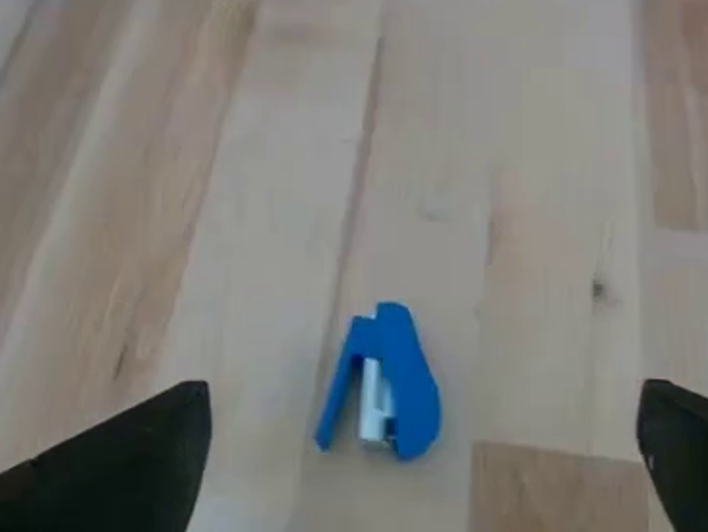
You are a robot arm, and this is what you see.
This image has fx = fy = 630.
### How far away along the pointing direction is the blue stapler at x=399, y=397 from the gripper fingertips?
39 millimetres more.

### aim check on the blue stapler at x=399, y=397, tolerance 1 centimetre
no

